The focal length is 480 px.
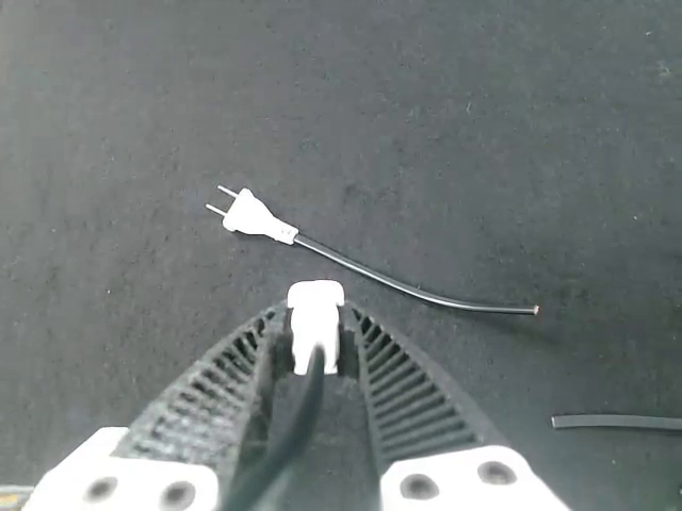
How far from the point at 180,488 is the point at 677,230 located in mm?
240

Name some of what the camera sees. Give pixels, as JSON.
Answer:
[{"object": "dark cord", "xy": [304, 423]}]

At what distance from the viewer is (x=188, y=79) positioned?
316 millimetres

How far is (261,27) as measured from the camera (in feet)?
1.047

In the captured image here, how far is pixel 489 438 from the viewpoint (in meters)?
0.084

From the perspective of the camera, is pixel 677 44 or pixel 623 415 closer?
pixel 623 415

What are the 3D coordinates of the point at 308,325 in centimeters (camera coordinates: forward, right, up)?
(12.4, -0.7, -2.0)

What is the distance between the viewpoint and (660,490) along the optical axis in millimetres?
191

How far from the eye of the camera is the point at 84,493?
0.238ft

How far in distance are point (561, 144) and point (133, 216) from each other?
0.241 m

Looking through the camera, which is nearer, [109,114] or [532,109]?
[532,109]

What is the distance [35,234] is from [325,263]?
0.603ft

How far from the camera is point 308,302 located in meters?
0.129

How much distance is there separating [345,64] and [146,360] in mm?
205

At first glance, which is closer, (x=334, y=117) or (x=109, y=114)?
(x=334, y=117)

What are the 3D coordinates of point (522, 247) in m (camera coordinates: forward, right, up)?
(0.236, 0.091, 0.001)

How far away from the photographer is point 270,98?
297 mm

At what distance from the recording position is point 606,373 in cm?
21.0
